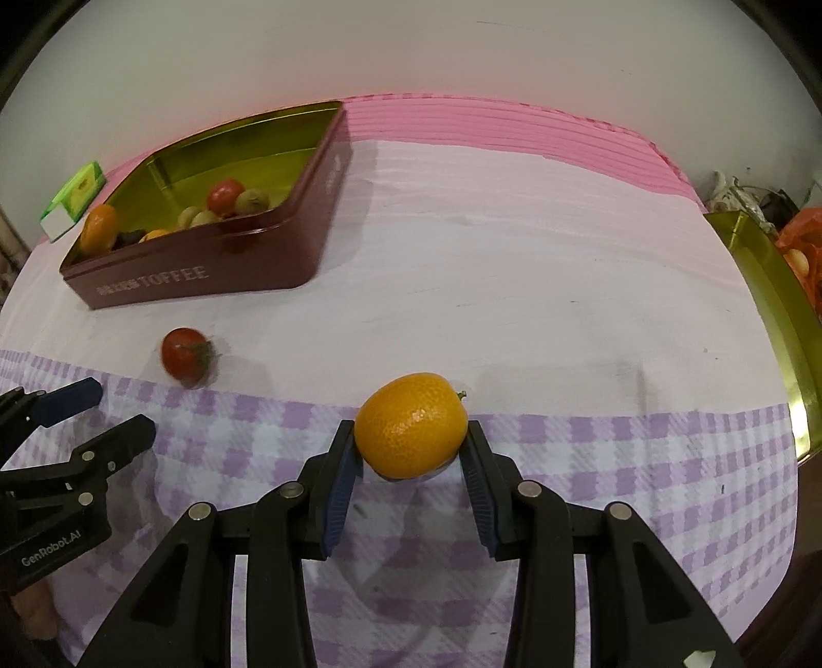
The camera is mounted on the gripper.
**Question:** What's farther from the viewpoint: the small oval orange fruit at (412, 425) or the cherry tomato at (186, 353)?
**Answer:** the cherry tomato

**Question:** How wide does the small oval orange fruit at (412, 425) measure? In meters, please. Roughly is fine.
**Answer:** 0.04 m

